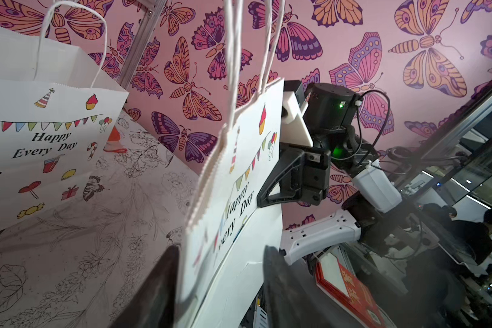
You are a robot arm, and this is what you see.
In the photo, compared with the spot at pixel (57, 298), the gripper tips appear higher.
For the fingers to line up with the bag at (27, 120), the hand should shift 25.1 centimeters to the left.
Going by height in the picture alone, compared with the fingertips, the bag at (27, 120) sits higher.
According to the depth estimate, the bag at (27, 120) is 26.1 centimeters from the camera.
